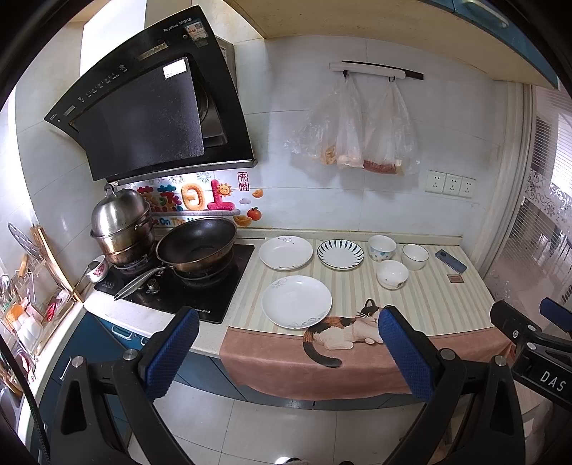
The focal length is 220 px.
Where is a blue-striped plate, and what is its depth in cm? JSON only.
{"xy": [340, 253], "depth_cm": 83.9}
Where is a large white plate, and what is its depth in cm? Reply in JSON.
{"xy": [297, 301], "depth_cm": 65.6}
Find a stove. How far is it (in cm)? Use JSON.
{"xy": [186, 290], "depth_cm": 70.2}
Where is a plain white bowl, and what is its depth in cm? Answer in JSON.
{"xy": [415, 256], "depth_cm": 75.1}
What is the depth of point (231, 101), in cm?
50.8
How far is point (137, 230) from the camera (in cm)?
71.0
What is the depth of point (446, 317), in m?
0.536
